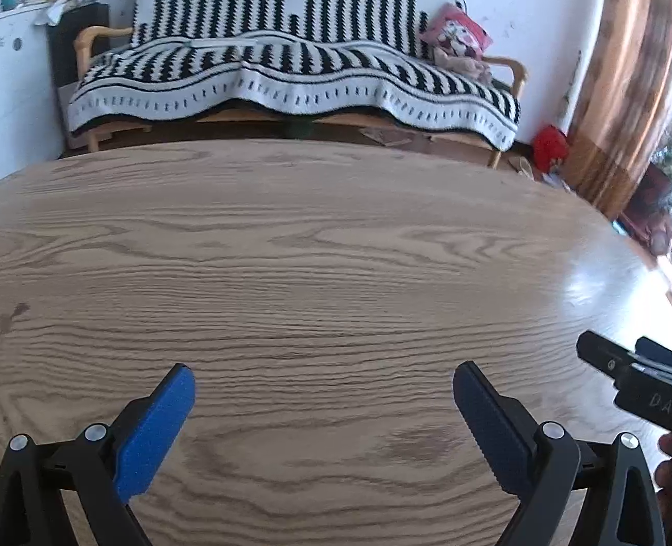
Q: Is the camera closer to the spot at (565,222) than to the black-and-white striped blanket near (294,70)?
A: Yes.
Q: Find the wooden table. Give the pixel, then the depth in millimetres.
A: (309,251), 264 mm
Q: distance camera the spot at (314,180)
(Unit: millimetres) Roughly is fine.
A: 343 mm.
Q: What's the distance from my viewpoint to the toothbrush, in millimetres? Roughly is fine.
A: Not in view.
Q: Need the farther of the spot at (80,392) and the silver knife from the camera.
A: Silver knife not visible.
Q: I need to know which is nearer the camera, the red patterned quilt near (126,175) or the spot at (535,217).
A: Can't see any red patterned quilt.
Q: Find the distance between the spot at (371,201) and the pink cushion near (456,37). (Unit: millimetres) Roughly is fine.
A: 1391 mm.
